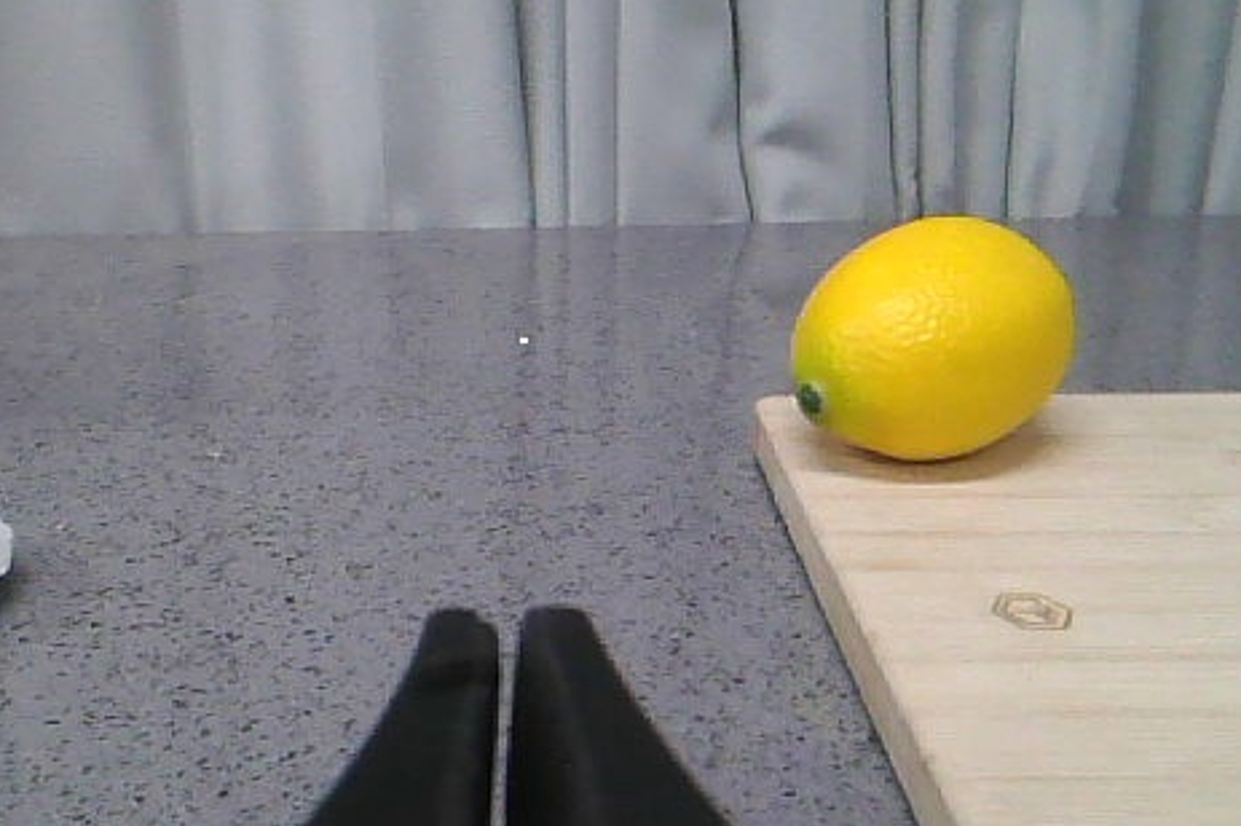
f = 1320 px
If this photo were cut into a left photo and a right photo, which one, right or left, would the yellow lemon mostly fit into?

right

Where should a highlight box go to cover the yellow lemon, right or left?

right

